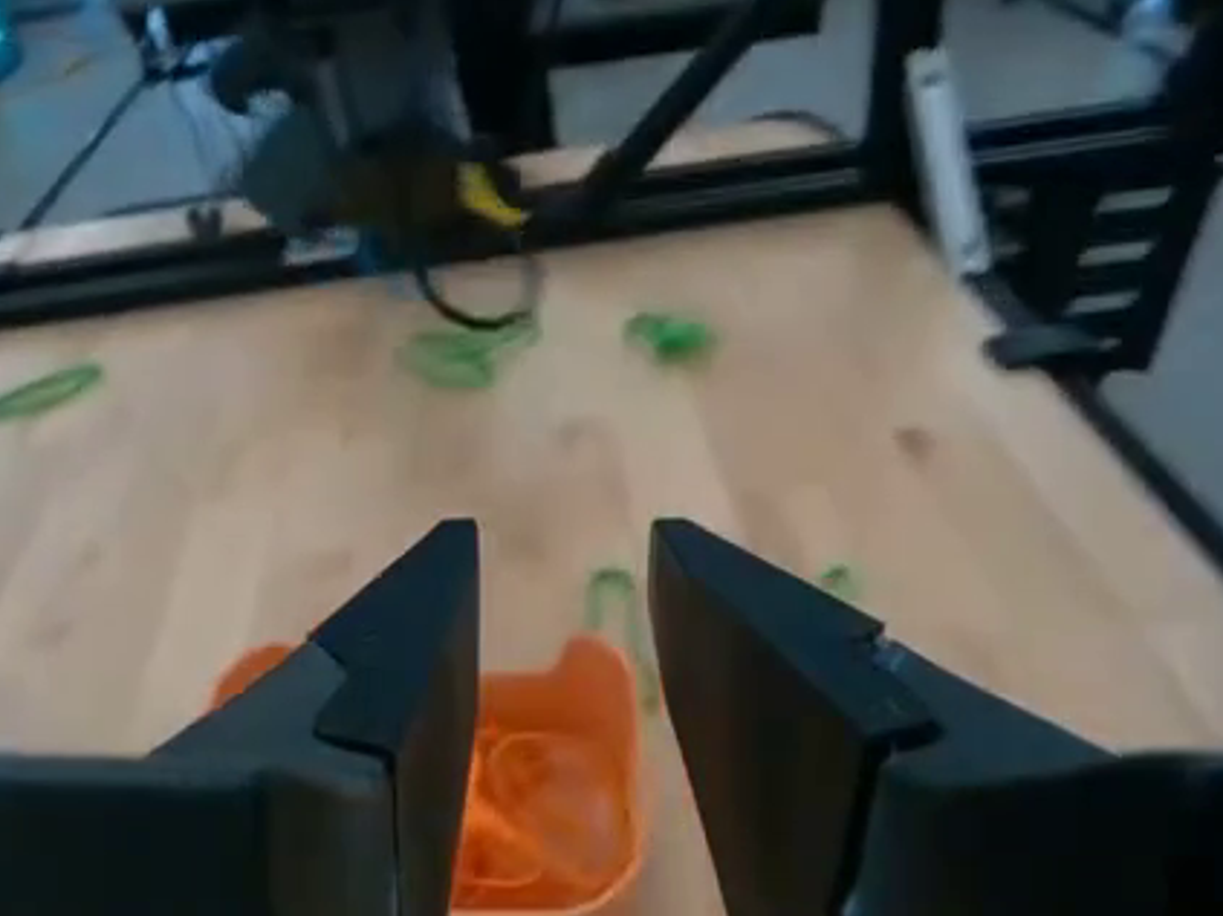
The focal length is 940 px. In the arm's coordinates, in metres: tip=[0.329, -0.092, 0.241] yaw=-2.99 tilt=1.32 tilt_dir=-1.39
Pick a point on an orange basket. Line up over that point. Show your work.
Orange basket: pixel (553, 827)
Spot straight below the gripper: below the image
Offset right in the image ≈ -0.016 m
Offset up in the image ≈ 0.114 m
Image right, in the arm's axes = (cos(yaw), sin(yaw)) = (cos(-2.99), sin(-2.99)) = (-0.989, -0.151)
Image up, in the arm's axes = (-sin(yaw), cos(yaw)) = (0.151, -0.989)
Move = offset right × image right + offset up × image up = -0.016 × (-0.989, -0.151) + 0.114 × (0.151, -0.989) = (0.033, -0.110) m
New position = tip + move = (0.329, -0.092) + (0.033, -0.110) = (0.362, -0.202) m
Distance to move = √(0.033² + (-0.110)²) = 0.115 m
Lined up before the move (within 0.02 m)? 0.115 ≥ 0.02, so no
